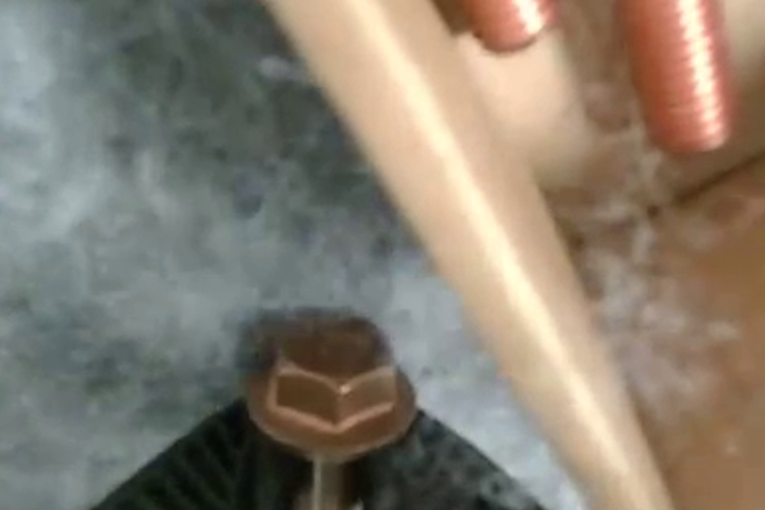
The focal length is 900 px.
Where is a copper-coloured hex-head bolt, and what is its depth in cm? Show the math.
Position in the image: (331, 399)
Edge pixels: (259, 428), (393, 361)
Size in pixels = sqrt((393 - 259)^2 + (428 - 361)^2) = 150 px
Physical size: about 1.8 cm
Depth = focal length * physical size / size in pixels = 900 * 1.8 / 150 = 10.8 cm
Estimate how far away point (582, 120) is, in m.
0.10
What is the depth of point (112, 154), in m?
0.10
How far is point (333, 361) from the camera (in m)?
0.10
